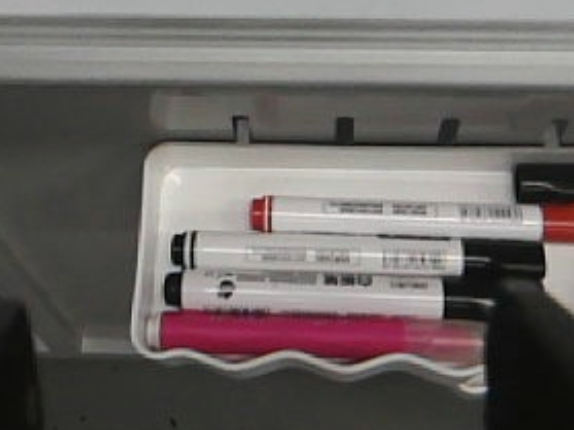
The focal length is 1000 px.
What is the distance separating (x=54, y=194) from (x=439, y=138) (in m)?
0.172

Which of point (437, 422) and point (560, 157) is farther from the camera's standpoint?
point (437, 422)

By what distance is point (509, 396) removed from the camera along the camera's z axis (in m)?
0.110

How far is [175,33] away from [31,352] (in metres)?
0.159

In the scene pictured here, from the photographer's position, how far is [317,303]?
384 mm

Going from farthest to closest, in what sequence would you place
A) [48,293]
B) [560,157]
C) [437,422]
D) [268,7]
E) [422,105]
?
[437,422] → [48,293] → [560,157] → [422,105] → [268,7]

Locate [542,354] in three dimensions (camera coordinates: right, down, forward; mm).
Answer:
(24, 13, 99)

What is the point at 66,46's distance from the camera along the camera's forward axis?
0.862 ft

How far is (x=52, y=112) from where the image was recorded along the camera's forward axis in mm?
375

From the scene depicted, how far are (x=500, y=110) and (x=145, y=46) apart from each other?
0.155 m

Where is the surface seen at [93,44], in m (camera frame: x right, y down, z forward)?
(-0.051, -0.045, 0.262)

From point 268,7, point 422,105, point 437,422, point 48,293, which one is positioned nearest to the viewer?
point 268,7

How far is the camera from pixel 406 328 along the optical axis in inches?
15.10

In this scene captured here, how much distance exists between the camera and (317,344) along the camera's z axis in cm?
38.4

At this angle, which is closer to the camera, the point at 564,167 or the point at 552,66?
the point at 552,66

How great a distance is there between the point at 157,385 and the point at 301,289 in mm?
714

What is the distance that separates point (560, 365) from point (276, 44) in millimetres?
176

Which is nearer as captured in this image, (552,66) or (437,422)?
(552,66)

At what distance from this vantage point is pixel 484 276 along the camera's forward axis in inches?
15.27

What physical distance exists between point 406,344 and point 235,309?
6.5cm

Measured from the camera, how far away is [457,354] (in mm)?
381

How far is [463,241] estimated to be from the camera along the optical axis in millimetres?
391

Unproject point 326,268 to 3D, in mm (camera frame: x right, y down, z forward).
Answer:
(15, 20, 389)
